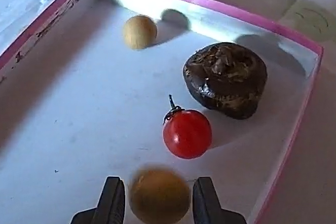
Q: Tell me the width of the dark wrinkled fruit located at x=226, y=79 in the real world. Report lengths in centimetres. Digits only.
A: 4.8
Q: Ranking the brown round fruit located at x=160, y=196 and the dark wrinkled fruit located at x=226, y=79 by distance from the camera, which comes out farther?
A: dark wrinkled fruit
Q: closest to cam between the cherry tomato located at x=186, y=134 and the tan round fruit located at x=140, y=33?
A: cherry tomato
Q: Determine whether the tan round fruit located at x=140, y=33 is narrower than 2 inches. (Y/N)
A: Y
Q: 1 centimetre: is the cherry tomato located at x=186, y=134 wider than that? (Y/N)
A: Y
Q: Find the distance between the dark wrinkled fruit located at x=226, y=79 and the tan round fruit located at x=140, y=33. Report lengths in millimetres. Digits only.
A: 69
